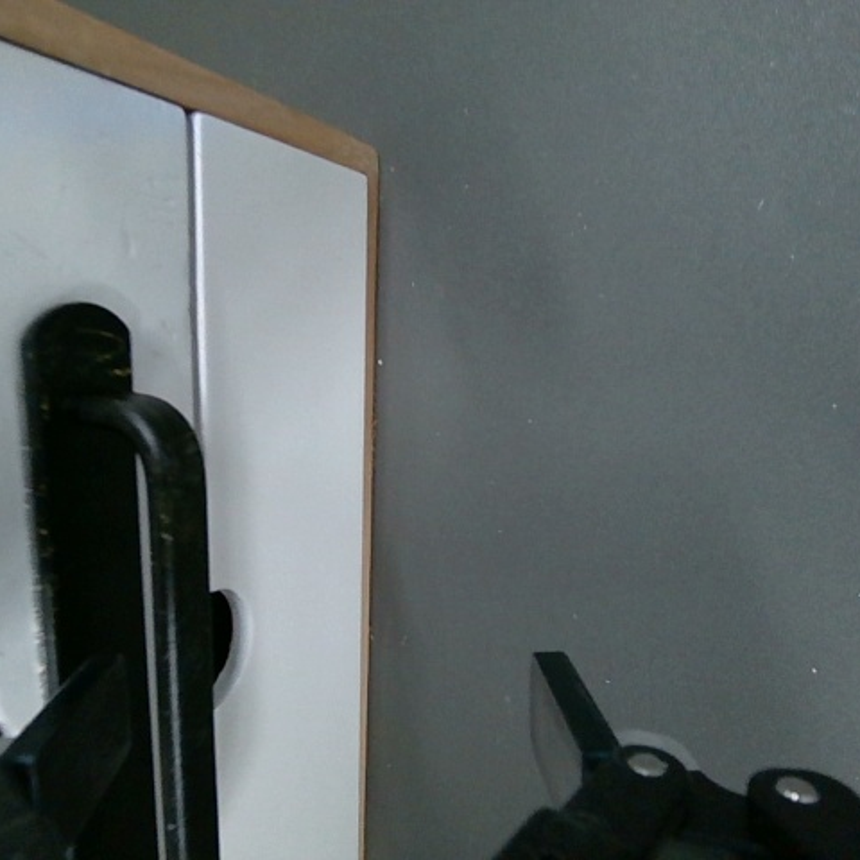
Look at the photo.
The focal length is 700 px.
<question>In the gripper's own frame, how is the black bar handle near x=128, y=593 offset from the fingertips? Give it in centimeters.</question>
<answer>Go 5.3cm left, 2.1cm up and 1.6cm forward.</answer>
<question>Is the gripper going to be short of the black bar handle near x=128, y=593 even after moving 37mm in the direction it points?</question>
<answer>no</answer>
